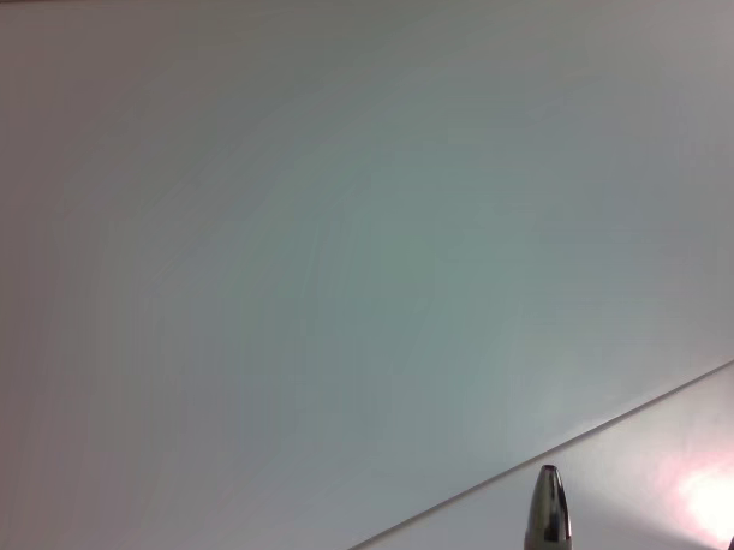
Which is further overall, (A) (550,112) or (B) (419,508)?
(B) (419,508)

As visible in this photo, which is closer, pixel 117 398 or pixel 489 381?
pixel 117 398

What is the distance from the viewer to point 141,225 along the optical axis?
1.187ft

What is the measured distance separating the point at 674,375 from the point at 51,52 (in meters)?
0.643

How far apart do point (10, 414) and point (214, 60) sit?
0.653 feet

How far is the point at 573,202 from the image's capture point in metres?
0.539

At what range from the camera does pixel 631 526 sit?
0.843 meters

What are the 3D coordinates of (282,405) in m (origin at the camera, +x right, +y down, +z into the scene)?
(-0.053, 0.082, 0.458)

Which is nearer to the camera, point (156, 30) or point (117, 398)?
point (156, 30)

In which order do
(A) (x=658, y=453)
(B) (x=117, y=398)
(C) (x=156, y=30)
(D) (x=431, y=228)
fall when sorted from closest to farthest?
(C) (x=156, y=30)
(B) (x=117, y=398)
(D) (x=431, y=228)
(A) (x=658, y=453)

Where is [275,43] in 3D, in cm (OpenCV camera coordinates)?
(-4.5, -11.5, 36.5)

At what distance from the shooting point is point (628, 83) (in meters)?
0.523

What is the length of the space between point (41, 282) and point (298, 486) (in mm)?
232

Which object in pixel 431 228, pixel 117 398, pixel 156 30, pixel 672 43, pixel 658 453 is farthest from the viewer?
pixel 658 453

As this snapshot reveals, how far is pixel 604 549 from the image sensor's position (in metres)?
0.828

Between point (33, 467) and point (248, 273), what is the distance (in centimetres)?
14.8

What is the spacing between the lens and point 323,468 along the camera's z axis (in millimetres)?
503

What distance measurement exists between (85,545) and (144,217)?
196 mm

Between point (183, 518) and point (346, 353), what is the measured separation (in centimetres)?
14.1

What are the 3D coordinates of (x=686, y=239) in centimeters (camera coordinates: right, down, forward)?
(27.9, -3.1, 64.7)

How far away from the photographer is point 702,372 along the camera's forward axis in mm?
772

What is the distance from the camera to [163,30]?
33.4cm

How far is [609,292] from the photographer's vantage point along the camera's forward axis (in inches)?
24.14
